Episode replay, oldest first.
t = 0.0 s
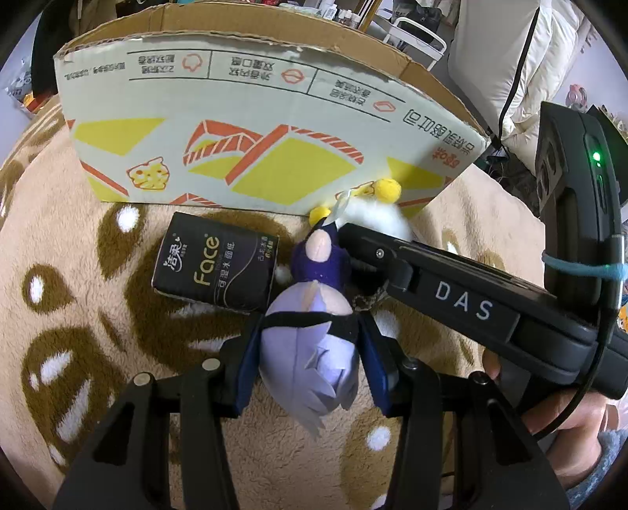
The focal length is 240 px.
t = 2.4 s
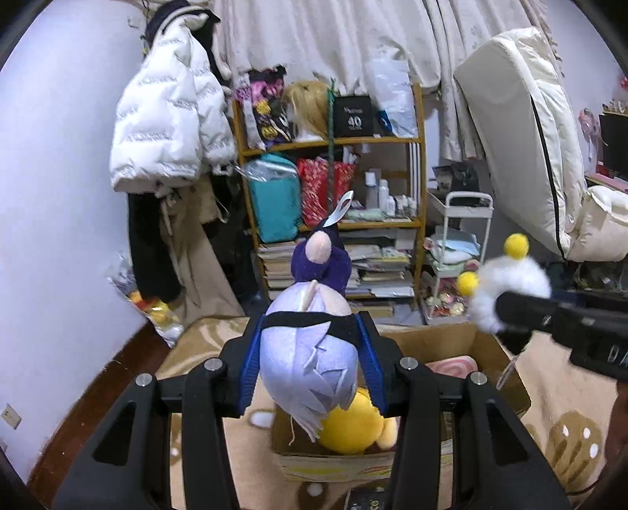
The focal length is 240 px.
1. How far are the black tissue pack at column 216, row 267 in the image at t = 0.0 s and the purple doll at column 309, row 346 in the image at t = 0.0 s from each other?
Straight line: 6.5 centimeters.
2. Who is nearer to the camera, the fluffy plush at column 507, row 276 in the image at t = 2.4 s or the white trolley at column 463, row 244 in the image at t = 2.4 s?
The fluffy plush, I think.
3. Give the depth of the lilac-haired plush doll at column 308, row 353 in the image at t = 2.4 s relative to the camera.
8.4 centimeters.
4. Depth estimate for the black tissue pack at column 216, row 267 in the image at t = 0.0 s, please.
11.7 centimeters.
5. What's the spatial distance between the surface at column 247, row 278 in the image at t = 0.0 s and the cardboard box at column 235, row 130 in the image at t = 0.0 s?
Around 7.4 centimeters, point to point.
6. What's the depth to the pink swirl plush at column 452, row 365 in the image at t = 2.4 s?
Its depth is about 24.5 centimeters.
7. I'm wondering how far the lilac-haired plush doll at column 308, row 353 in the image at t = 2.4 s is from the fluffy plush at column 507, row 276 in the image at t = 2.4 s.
Close to 11.5 centimeters.
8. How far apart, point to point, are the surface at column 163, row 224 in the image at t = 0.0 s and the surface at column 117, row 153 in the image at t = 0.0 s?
Straight line: 5.7 centimeters.
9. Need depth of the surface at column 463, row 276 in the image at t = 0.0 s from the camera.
Roughly 6.5 centimeters from the viewpoint.
